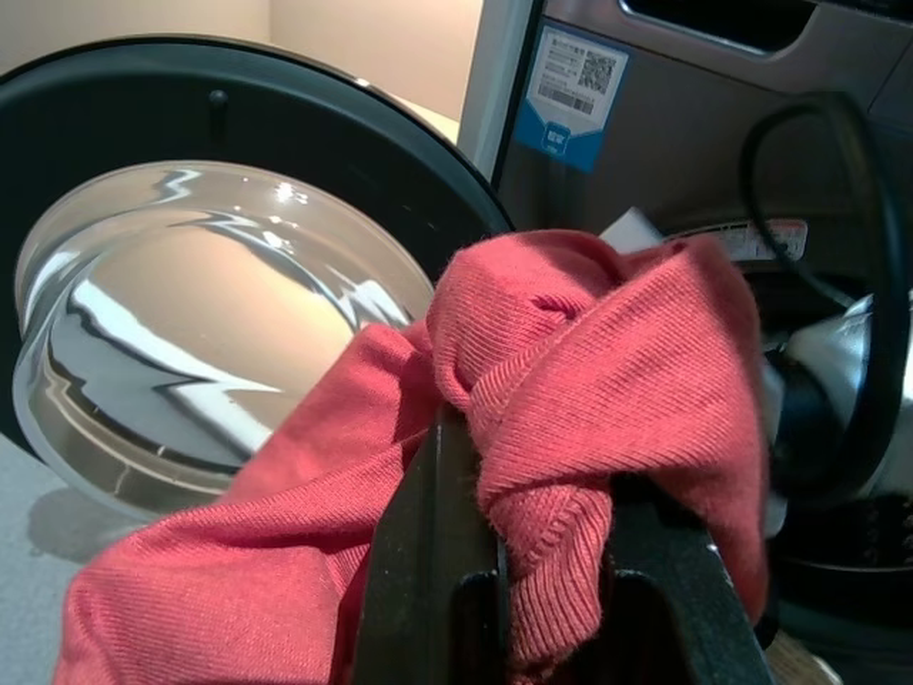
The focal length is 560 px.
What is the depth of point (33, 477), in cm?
72.3
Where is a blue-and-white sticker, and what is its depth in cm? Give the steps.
Pixel: (575, 89)
Edge pixels: (527, 85), (610, 111)
Span in the image = √((610 - 527)² + (111 - 85)²) = 87 px
Real span ≈ 5.7 cm
Distance = focal length · real span / span in the image = 560 · 5.7 / 87 = 36.7 cm
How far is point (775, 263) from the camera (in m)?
0.338
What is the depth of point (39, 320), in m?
0.333
